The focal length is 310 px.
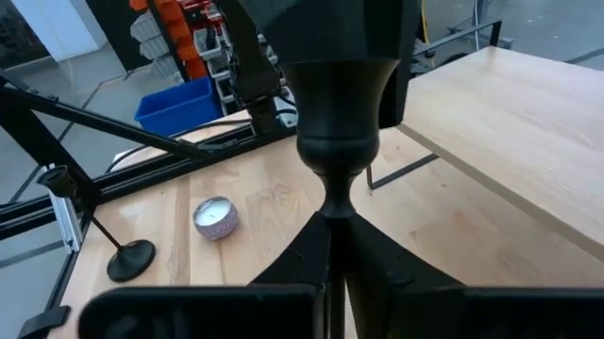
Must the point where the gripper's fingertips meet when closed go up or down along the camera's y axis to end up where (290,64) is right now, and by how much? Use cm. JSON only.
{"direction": "up", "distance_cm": 4.8}

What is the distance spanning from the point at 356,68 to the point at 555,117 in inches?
10.95

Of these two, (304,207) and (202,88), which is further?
(202,88)

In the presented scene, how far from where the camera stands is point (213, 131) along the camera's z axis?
69.7 cm

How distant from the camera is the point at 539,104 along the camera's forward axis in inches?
11.10

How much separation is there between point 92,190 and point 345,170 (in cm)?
62.9

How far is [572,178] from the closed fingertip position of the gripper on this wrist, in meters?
0.20

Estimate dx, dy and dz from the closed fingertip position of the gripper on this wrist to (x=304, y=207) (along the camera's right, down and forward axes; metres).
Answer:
(-0.009, 0.037, 0.345)

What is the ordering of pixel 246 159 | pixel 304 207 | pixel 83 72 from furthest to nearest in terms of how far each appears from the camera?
1. pixel 83 72
2. pixel 246 159
3. pixel 304 207

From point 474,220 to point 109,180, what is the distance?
63.5cm

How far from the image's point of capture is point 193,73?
8.651ft

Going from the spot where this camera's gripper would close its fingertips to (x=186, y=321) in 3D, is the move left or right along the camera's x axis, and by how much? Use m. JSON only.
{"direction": "left", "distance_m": 0.024}

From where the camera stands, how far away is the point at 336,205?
98 millimetres

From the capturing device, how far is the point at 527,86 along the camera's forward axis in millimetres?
308

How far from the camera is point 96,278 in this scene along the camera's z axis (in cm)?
43.6

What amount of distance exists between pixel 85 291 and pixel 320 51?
0.50 metres

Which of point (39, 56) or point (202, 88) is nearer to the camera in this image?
point (202, 88)

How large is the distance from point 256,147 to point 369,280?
0.55 meters

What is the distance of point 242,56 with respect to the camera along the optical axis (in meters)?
0.48

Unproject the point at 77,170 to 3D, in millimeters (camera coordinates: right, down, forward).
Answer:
(-404, 1, 541)

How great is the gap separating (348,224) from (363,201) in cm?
35.4

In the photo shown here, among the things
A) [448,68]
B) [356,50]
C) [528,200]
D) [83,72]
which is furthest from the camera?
[83,72]

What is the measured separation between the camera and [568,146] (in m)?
0.23

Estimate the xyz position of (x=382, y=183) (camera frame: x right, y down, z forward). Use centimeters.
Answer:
(11.9, 1.9, 45.6)

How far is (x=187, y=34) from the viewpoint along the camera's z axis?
2475 millimetres

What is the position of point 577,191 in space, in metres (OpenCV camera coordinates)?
(0.184, 0.014, 0.203)

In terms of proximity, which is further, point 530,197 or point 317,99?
point 530,197
